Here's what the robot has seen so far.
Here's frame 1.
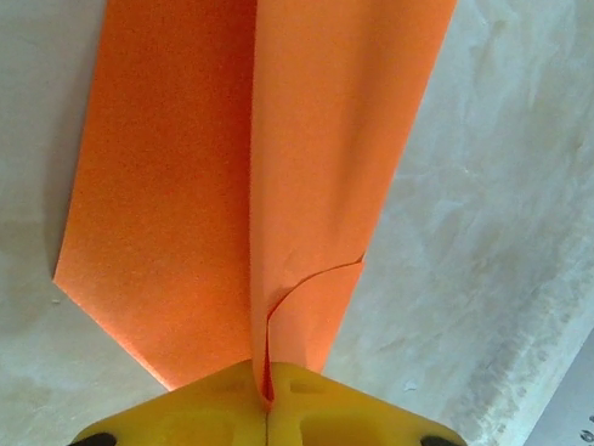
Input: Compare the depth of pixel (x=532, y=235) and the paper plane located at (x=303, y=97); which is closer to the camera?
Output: The paper plane located at (x=303, y=97).
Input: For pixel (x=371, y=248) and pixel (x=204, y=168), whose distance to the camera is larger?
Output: Pixel (x=371, y=248).
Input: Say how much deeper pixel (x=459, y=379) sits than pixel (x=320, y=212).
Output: 17.3 centimetres.
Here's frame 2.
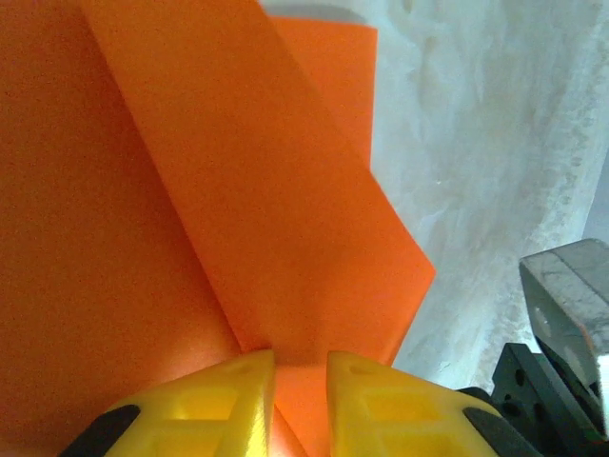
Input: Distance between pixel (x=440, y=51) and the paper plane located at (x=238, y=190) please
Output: 9.3 centimetres.
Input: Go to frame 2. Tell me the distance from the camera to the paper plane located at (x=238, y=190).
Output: 7.8 centimetres.
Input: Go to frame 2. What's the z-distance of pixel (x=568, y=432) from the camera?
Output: 12.5 centimetres.
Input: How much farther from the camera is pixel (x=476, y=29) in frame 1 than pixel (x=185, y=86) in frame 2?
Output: 8.4 centimetres.
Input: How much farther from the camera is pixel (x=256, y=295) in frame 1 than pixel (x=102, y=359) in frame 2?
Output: 5.3 centimetres.
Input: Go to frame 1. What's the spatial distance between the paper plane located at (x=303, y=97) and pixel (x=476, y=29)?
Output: 7.6 centimetres.
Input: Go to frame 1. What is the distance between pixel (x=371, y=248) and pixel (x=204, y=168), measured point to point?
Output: 8.1 centimetres.
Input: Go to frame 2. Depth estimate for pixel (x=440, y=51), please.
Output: 12.6 centimetres.
